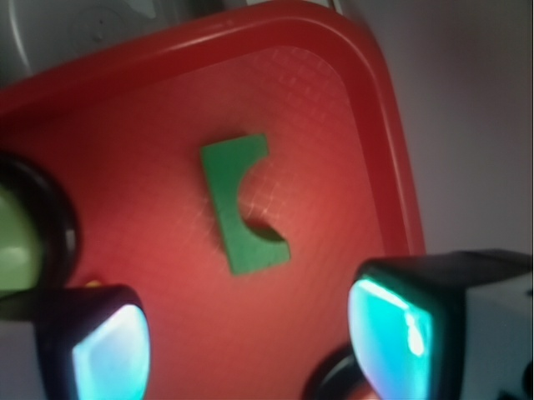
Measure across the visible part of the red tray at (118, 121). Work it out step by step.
Real size ≈ 18.7 cm
Edge pixels: (78, 265), (406, 155)
Size in pixels = √((406 − 78)² + (265 − 155)²) = 346 px
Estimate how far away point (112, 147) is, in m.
0.136
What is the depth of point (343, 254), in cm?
17.2
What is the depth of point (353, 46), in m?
0.136
